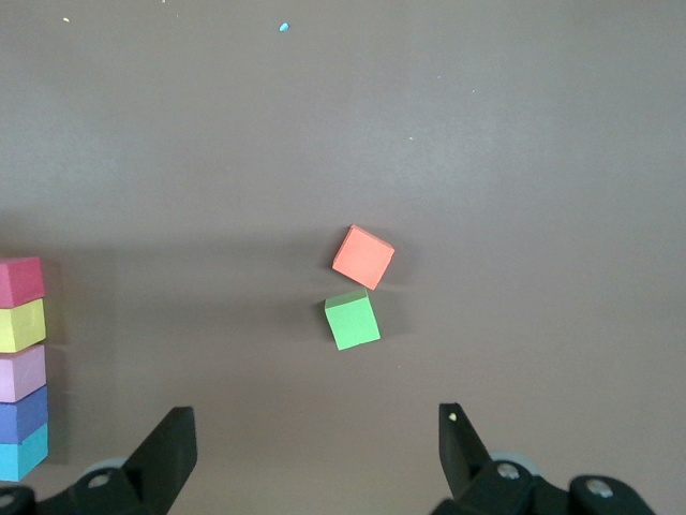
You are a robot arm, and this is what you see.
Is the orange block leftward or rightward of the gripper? right
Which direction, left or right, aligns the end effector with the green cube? right
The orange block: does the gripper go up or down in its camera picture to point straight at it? up
